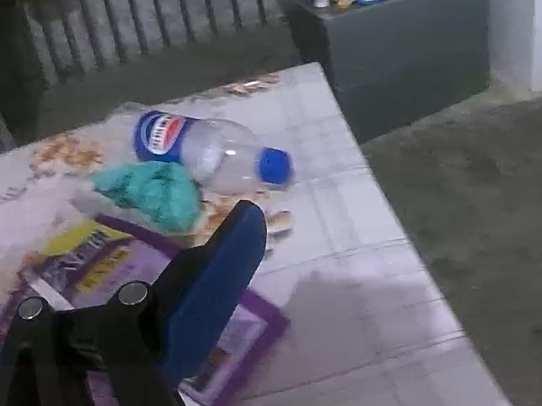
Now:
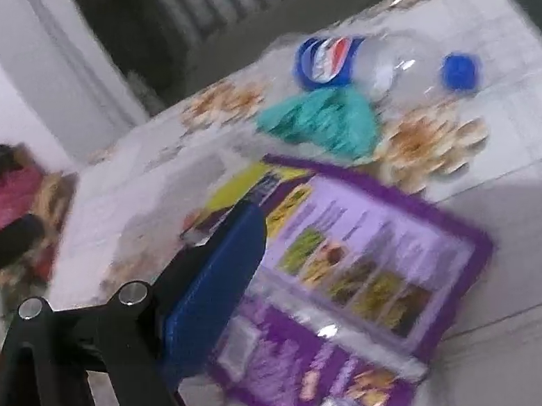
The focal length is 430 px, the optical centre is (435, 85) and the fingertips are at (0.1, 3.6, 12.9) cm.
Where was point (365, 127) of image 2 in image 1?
[187, 203]
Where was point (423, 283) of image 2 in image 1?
[220, 346]
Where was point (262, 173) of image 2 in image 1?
[92, 229]
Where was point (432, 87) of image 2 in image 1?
[250, 176]
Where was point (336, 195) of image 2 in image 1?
[152, 260]
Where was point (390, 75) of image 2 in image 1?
[215, 158]
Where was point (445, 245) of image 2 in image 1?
[241, 316]
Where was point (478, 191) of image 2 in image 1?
[277, 274]
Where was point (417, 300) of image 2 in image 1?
[215, 361]
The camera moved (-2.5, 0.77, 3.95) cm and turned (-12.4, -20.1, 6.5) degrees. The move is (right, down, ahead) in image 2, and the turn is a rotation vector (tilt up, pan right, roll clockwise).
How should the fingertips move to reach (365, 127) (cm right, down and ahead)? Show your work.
Same point in image 1: (187, 203)
Lens distortion: too large to triangulate
Estimated depth ≈ 35.3 cm
Right of the camera = (x - centre x) × depth / focal length = (365 - 435) × 35.3 / 430 = -5.7 cm
Down from the camera = (y - centre y) × depth / focal length = (127 - 85) × 35.3 / 430 = 3.4 cm
Offset = (right, down, depth) - fingertips = (-5.7, 3.4, 35.3) - (0.1, 3.6, 12.9) = (-5.8, -0.2, 22.4) cm
Between the fingers? no
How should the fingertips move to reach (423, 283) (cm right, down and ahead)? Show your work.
Same point in image 1: (220, 346)
Lens distortion: too large to triangulate
Estimated depth ≈ 21.3 cm
Right of the camera ≈ -0.6 cm
Down from the camera ≈ 10.6 cm
Offset = (right, down, depth) - fingertips = (-0.6, 10.6, 21.3) - (0.1, 3.6, 12.9) = (-0.7, 7.0, 8.4) cm
Between the fingers? no
